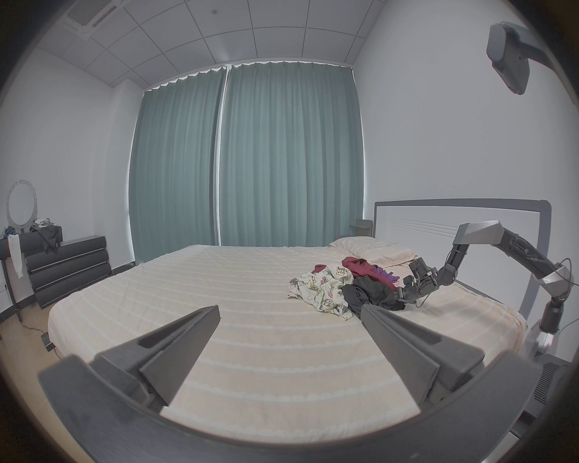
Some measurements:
Is the spot at pixel column 258, row 271 more distant from the camera than 220cm? (Y/N) N.
Of the two, the spot at pixel column 362, row 223 and the spot at pixel column 363, row 250, which one is farther back? The spot at pixel column 362, row 223.
Camera distance of the spot at pixel column 368, row 170? 167cm.
The spot at pixel column 390, row 115 is how far from the camera? 108cm.
Find the depth of the spot at pixel column 231, row 348. 36cm.
Q: distance between the spot at pixel column 209, row 162 and the spot at pixel column 258, row 271? 155cm.
